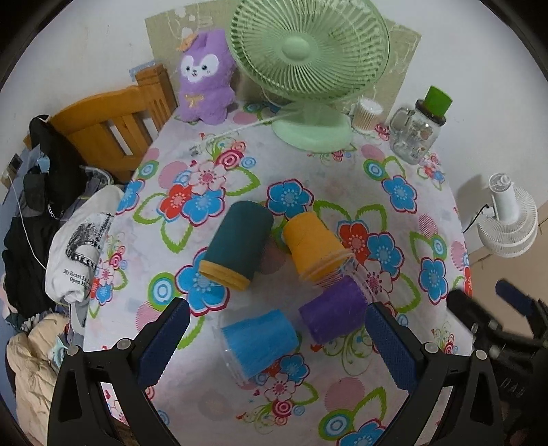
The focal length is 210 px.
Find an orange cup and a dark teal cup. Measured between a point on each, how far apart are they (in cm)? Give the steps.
Orange cup: at (314, 247), depth ≈ 23.4 cm
Dark teal cup: at (235, 251), depth ≈ 24.0 cm
Gap in the image plane ≈ 9.0 cm
Depth gap = 24.0 − 23.4 = 0.6 cm
Distance = √(gap in the image plane² + depth gap²) = √(9.0² + 0.6²) = 9.0 cm
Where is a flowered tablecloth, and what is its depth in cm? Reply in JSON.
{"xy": [342, 172], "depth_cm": 36.2}
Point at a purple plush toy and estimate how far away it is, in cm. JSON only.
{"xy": [205, 79], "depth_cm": 31.2}
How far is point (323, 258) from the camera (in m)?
0.222
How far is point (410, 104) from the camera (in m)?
0.367
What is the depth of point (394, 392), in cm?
21.5
